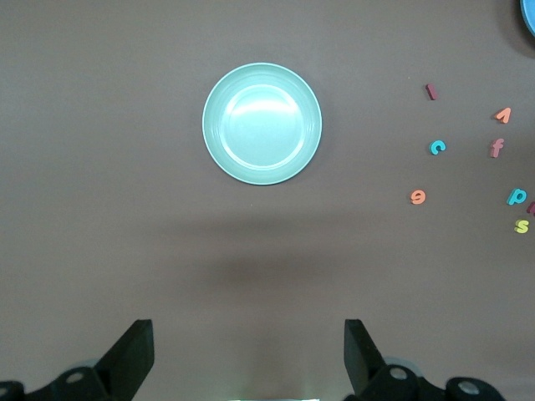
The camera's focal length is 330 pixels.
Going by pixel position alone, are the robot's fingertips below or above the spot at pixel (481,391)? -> above
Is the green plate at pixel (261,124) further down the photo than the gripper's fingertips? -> no
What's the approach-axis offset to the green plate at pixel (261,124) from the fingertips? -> approximately 401 millimeters
